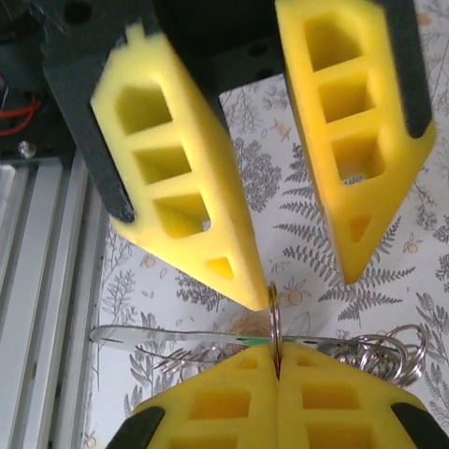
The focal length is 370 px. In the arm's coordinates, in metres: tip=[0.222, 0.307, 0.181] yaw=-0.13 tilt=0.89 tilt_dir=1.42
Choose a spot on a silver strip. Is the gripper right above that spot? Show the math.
Silver strip: at (0, 415)
Going straight down, the gripper lands at: (270, 386)
Gap right in the picture ~ -0.178 m
Gap up in the picture ~ -0.015 m
Picture right, in the arm's axes = (cos(yaw), sin(yaw)) = (cos(-0.13), sin(-0.13)) = (0.992, -0.130)
Picture up, in the arm's axes = (-sin(yaw), cos(yaw)) = (0.130, 0.992)
Move = gap right * picture right + gap up * picture up = -0.178 * (0.992, -0.130) + (-0.015) * (0.130, 0.992) = (-0.179, 0.008) m
Target = tip + move = (0.222, 0.307) + (-0.179, 0.008) = (0.043, 0.315) m
Distance to move = sqrt((-0.179)**2 + 0.008**2) = 0.179 m
Lined up (within 0.02 m)? 0.179 >= 0.02, so no
